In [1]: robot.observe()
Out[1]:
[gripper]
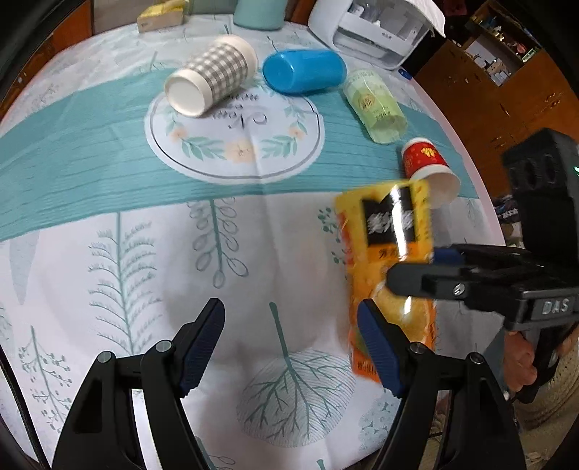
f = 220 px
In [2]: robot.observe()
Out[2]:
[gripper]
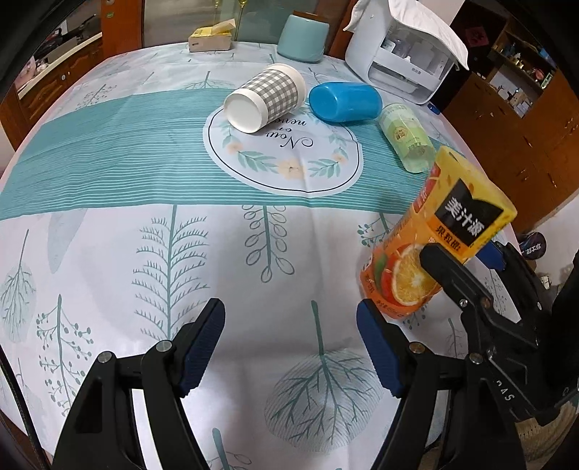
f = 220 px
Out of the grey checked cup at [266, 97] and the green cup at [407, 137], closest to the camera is the grey checked cup.
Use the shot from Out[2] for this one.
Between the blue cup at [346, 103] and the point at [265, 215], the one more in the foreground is the point at [265, 215].
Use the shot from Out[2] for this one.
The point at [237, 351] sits 142 millimeters from the camera.
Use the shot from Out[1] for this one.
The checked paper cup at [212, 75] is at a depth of 150 millimeters.
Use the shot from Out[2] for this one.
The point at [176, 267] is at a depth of 156 millimeters.
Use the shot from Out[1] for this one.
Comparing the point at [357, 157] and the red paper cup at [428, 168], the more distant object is the point at [357, 157].
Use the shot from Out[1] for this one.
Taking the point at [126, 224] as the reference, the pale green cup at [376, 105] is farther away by 77 millimeters.
